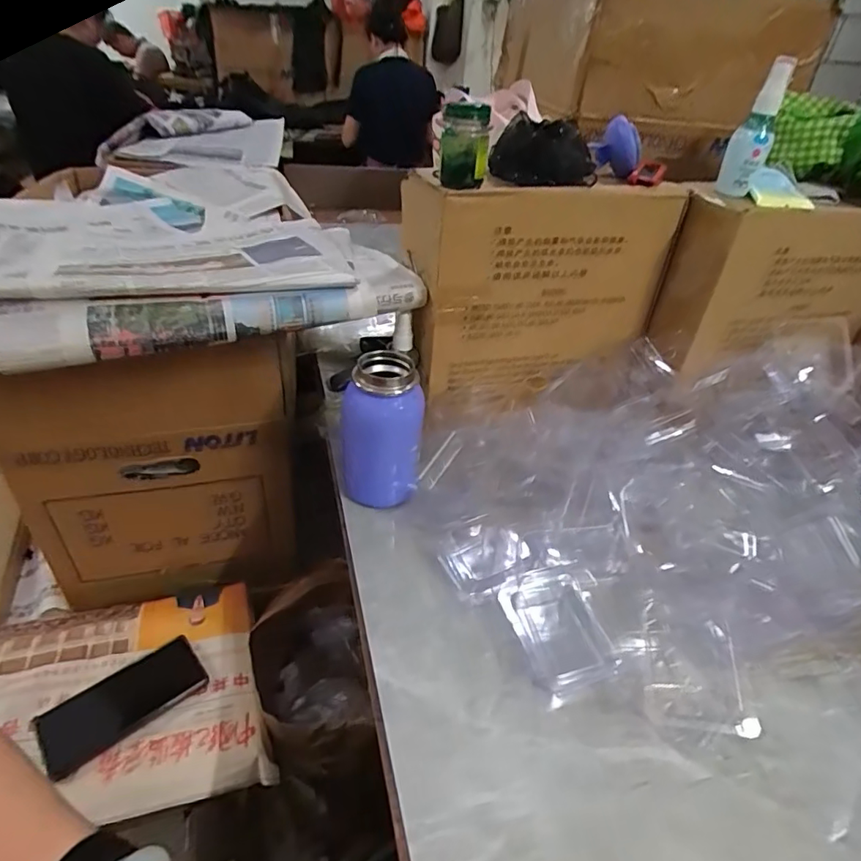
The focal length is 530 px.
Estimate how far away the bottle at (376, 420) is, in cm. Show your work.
Edge pixels: (386, 350), (375, 509)
True size: about 15.0 cm
Size in the image = sqrt((386 - 375)^2 + (509 - 350)^2) = 159 px
Depth = focal length * true size / size in the image = 530 * 15.0 / 159 = 50.0 cm
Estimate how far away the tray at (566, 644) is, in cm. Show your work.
Edge pixels: (526, 573), (587, 689)
True size: about 10.3 cm
Size in the image = sqrt((587 - 526)^2 + (689 - 573)^2) = 131 px
Depth = focal length * true size / size in the image = 530 * 10.3 / 131 = 41.7 cm
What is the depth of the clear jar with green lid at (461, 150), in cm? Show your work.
Edge pixels: (466, 101), (462, 190)
True size: about 8.1 cm
Size in the image = sqrt((466 - 462)^2 + (190 - 101)^2) = 89 px
Depth = focal length * true size / size in the image = 530 * 8.1 / 89 = 48.2 cm
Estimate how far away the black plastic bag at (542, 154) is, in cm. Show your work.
Edge pixels: (488, 164), (595, 165)
True size: about 10.8 cm
Size in the image = sqrt((595 - 488)^2 + (165 - 164)^2) = 107 px
Depth = focal length * true size / size in the image = 530 * 10.8 / 107 = 53.5 cm
